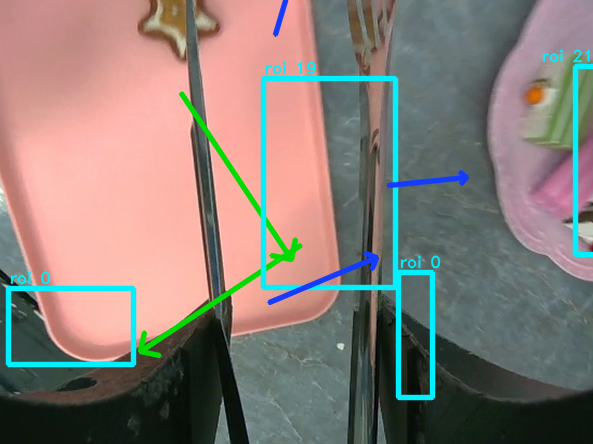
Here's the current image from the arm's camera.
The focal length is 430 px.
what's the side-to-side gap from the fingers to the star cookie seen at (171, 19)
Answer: left 81 millimeters
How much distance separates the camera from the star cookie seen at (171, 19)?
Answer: 270 millimeters
